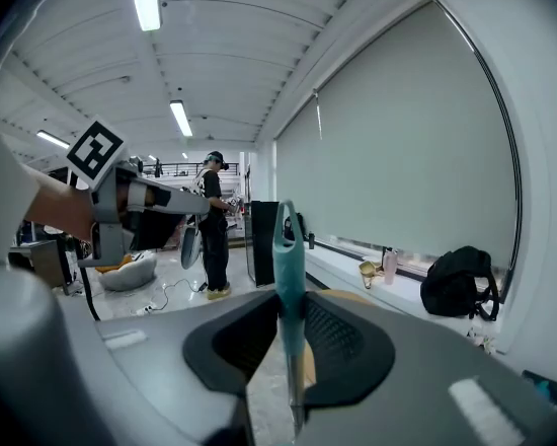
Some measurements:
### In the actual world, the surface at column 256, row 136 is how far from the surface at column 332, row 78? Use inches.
110.3 in.

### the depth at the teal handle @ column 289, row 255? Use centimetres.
10.1 cm.

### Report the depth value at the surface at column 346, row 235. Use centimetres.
149.3 cm.

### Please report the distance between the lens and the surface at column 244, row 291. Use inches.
69.8 in.

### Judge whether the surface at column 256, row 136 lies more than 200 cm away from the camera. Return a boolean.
True

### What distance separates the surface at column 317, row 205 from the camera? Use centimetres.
194.9 cm.

